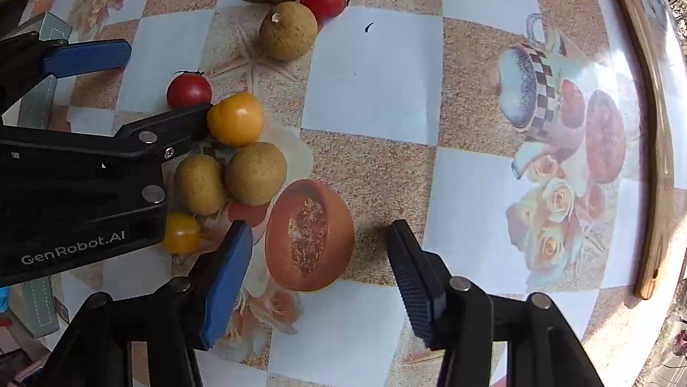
Any idea how wide the yellow-green fruit at pixel (254, 174) is? Tell me briefly.
It's about 0.9 inches across.

